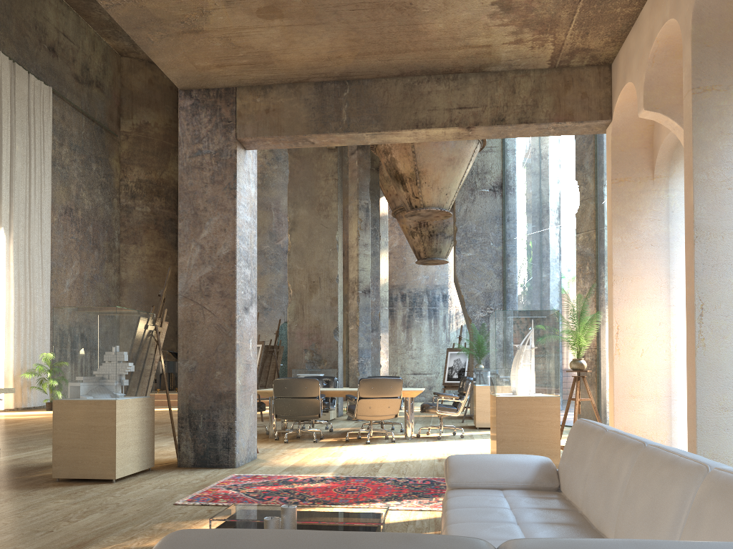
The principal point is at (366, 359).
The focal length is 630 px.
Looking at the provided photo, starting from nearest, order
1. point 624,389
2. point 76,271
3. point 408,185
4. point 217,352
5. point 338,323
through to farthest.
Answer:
point 624,389
point 217,352
point 408,185
point 338,323
point 76,271

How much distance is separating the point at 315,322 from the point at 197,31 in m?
8.23

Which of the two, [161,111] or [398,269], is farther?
[161,111]

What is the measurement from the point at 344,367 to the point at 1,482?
611 inches

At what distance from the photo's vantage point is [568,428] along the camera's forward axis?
34.4 feet

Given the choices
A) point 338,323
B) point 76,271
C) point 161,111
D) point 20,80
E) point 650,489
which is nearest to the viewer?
point 650,489

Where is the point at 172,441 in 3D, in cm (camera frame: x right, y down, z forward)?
(-270, 114, 873)

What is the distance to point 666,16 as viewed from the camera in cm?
449

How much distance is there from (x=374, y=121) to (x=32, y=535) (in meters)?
4.66

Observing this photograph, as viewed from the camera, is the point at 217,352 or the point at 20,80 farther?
the point at 20,80

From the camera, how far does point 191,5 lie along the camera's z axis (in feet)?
16.2

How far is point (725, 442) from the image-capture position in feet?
13.0

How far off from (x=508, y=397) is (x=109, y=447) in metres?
3.64

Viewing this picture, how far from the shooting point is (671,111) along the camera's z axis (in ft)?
16.3

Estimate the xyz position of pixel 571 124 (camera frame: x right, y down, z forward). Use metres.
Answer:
(1.95, -2.24, 5.99)

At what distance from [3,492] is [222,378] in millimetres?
2133

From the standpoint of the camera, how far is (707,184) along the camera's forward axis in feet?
13.2

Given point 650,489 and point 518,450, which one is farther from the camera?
point 518,450

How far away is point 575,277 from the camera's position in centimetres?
2926

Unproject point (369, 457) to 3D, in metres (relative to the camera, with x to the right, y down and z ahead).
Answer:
(0.04, 1.10, 7.02)

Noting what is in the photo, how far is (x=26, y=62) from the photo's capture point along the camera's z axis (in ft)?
53.4

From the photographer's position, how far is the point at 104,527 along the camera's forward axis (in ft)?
12.9

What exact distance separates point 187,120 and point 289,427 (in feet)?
18.7
